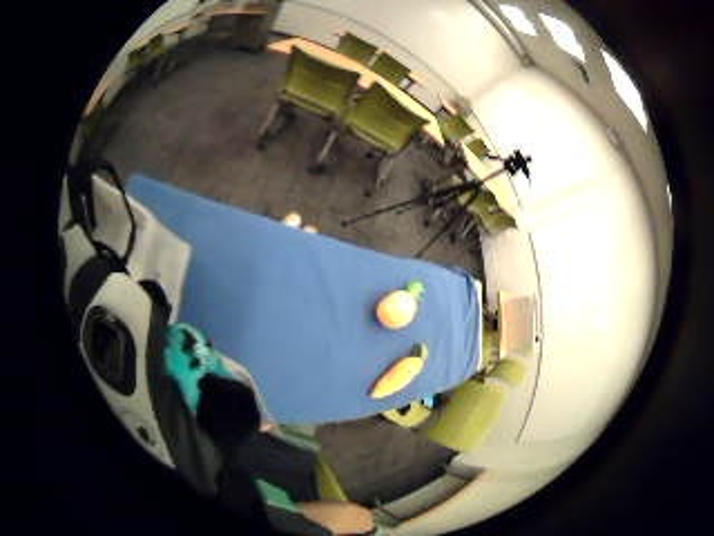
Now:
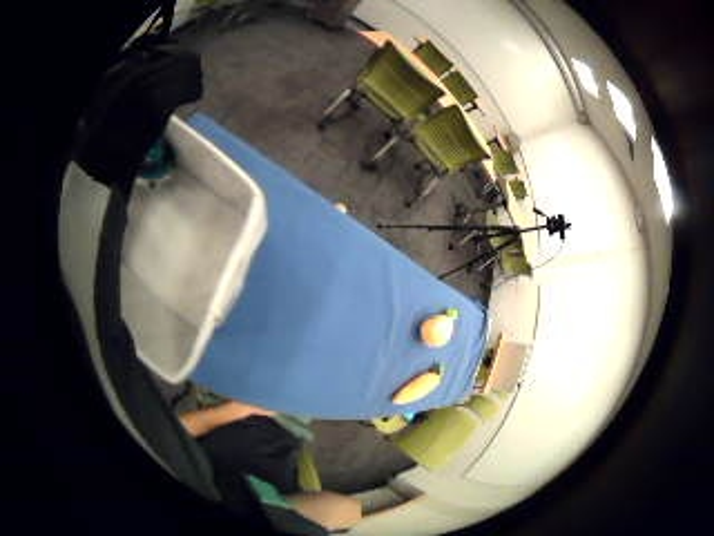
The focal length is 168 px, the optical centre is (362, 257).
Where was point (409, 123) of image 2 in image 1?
[340, 116]
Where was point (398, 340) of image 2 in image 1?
[352, 331]
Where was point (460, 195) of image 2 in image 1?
[422, 170]
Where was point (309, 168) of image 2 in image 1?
[258, 189]
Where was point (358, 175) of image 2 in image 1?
[309, 181]
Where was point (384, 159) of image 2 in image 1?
[331, 158]
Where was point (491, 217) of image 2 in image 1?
[458, 181]
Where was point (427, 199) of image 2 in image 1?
[386, 184]
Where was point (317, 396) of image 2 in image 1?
[279, 402]
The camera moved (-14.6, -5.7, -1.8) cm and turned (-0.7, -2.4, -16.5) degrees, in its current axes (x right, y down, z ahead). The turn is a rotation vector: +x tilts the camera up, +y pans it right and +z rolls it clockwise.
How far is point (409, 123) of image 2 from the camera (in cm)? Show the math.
Same point in image 1: (340, 116)
Lens distortion: too large to triangulate
Estimated depth ≈ 89.3 cm
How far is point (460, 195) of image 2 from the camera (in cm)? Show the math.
Same point in image 1: (422, 170)
Lens distortion: too large to triangulate
Estimated depth ≈ 211.2 cm
